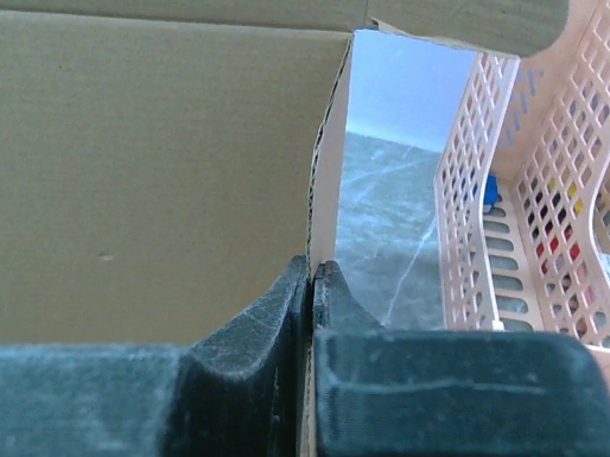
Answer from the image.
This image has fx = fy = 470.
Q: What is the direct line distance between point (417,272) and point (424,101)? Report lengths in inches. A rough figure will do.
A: 9 inches
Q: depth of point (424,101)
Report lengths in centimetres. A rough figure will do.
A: 52 centimetres
